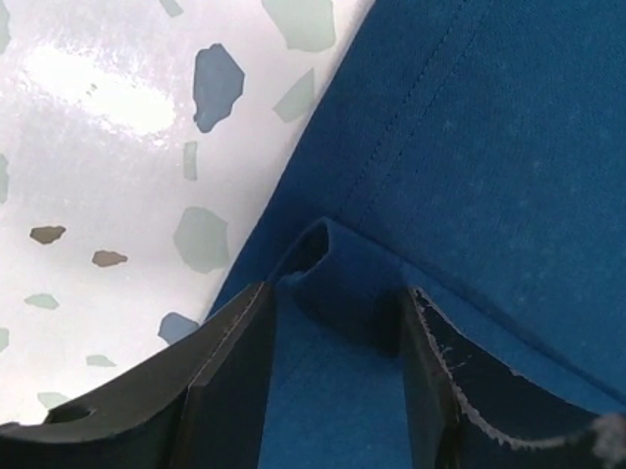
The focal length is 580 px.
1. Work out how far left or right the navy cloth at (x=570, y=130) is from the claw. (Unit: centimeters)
6.4 centimeters right
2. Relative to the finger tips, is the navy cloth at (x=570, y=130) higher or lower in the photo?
higher
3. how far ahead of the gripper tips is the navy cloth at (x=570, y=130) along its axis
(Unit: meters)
approx. 0.039 meters
